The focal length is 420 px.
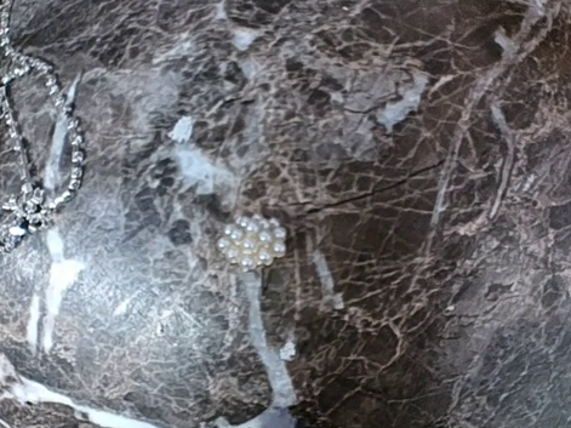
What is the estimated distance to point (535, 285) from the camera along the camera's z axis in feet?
0.288

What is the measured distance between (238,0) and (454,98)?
0.174 ft

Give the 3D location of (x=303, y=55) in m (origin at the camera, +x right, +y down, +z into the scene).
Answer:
(0.004, -0.035, 0.086)

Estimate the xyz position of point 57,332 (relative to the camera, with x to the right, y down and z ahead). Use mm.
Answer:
(-59, 30, 94)

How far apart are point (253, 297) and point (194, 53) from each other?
0.056 m

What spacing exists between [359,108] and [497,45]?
0.038 m

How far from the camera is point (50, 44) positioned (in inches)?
3.46

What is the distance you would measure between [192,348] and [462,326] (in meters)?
0.064

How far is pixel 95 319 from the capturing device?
9.3 cm

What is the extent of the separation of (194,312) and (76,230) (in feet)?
0.114

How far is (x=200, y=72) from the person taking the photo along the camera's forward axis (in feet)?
0.286

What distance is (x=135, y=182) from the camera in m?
0.090

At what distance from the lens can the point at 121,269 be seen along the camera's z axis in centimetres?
9.2

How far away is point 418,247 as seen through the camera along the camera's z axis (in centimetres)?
8.8

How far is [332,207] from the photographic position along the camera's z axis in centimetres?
8.9

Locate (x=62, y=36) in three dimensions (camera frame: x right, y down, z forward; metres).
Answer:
(-0.056, -0.045, 0.088)

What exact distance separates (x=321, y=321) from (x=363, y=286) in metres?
0.012

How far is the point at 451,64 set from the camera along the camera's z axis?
8.5 centimetres
